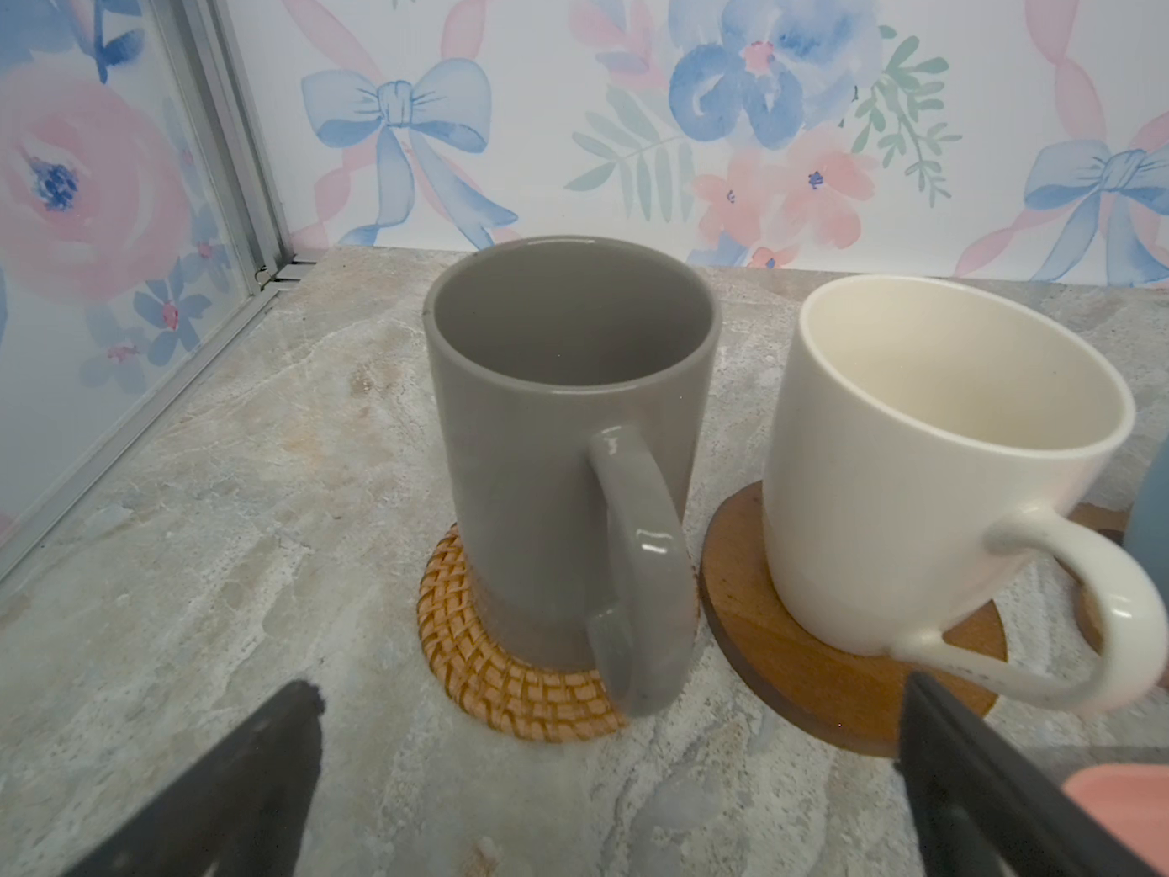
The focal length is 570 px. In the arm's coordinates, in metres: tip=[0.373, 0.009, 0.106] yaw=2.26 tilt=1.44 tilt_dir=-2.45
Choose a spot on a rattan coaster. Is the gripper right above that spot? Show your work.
Rattan coaster: at (531, 703)
Where the gripper would land: below the image
Gap right in the image ≈ -0.021 m
Gap up in the image ≈ 0.044 m
Image right, in the arm's axes = (cos(yaw), sin(yaw)) = (cos(2.26), sin(2.26)) = (-0.636, 0.772)
Image up, in the arm's axes = (-sin(yaw), cos(yaw)) = (-0.772, -0.636)
Move = gap right · image right + gap up · image up = -0.021 · (-0.636, 0.772) + 0.044 · (-0.772, -0.636) = (-0.021, -0.044) m
New position = tip + move = (0.373, 0.009) + (-0.021, -0.044) = (0.352, -0.035) m
Distance to move = √((-0.021)² + (-0.044)²) = 0.049 m
Lined up (within 0.02 m)? 0.049 ≥ 0.02, so no
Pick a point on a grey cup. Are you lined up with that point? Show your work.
Grey cup: at (570, 327)
Where the gripper would land: below the image
Gap right in the image ≈ -0.011 m
Gap up in the image ≈ 0.113 m
Image right, in the arm's axes = (cos(yaw), sin(yaw)) = (cos(2.26), sin(2.26)) = (-0.636, 0.772)
Image up, in the arm's axes = (-sin(yaw), cos(yaw)) = (-0.772, -0.636)
Move = gap right · image right + gap up · image up = -0.011 · (-0.636, 0.772) + 0.113 · (-0.772, -0.636) = (-0.080, -0.080) m
New position = tip + move = (0.373, 0.009) + (-0.080, -0.080) = (0.293, -0.071) m
Distance to move = √((-0.080)² + (-0.080)²) = 0.113 m
Lined up (within 0.02 m)? 0.113 ≥ 0.02, so no
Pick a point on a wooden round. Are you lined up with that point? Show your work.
Wooden round: at (833, 693)
Where the gripper would land: below the image
Gap right in the image ≈ 0.076 m
Gap up in the image ≈ 0.047 m
Image right, in the arm's axes = (cos(yaw), sin(yaw)) = (cos(2.26), sin(2.26)) = (-0.636, 0.772)
Image up, in the arm's axes = (-sin(yaw), cos(yaw)) = (-0.772, -0.636)
Move = gap right · image right + gap up · image up = 0.076 · (-0.636, 0.772) + 0.047 · (-0.772, -0.636) = (-0.085, 0.029) m
New position = tip + move = (0.373, 0.009) + (-0.085, 0.029) = (0.288, 0.038) m
Distance to move = √((-0.085)² + 0.029²) = 0.090 m
Lined up (within 0.02 m)? 0.090 ≥ 0.02, so no
